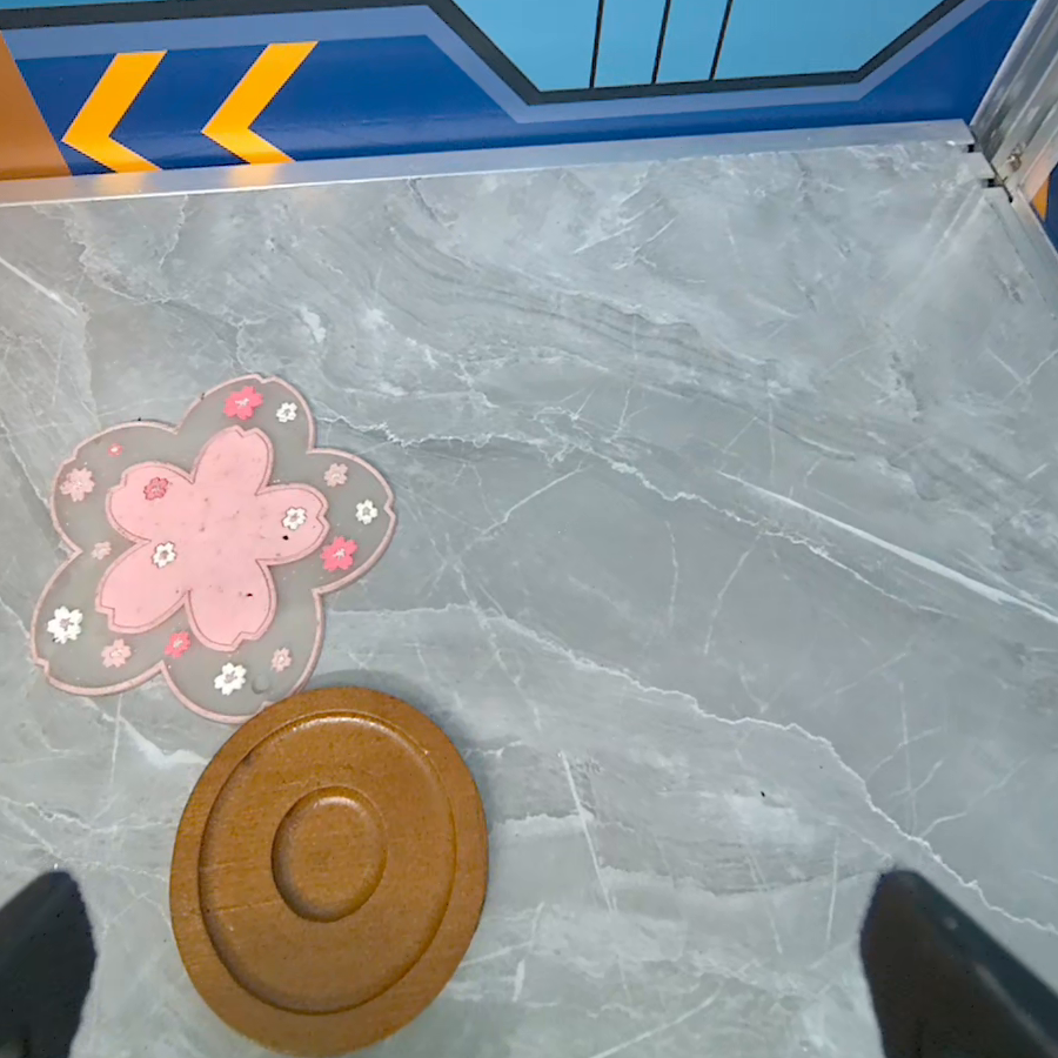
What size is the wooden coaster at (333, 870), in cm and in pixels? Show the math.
True span ≈ 10.9 cm
Opposite edges: (189, 801), (469, 941)
Span in the image = √((469 - 189)² + (941 - 801)²) = 313 px
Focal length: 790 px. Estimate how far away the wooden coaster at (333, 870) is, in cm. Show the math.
Distance from the camera = focal length · true span / span in the image = 790 · 10.9 / 313 = 27.5 cm
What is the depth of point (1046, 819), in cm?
28.7
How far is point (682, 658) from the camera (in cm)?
31.8
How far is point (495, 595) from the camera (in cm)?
33.2
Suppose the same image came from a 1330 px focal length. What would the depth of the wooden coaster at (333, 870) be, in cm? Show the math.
Distance from the camera = focal length · true span / span in the image = 1330 · 10.9 / 313 = 46.3 cm
